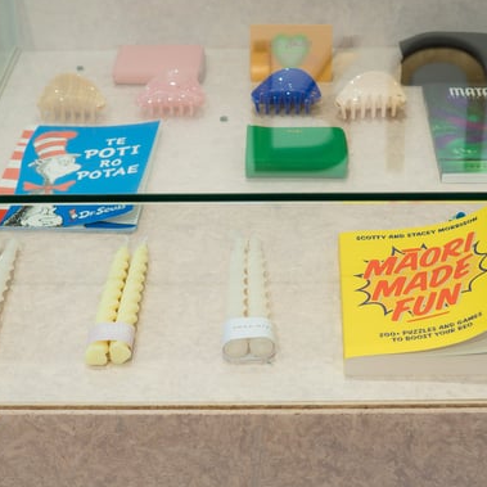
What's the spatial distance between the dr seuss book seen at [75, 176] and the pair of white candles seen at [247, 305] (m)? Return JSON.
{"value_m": 0.27}
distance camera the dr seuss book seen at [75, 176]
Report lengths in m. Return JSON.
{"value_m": 1.40}
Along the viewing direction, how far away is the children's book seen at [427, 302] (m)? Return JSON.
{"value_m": 1.58}
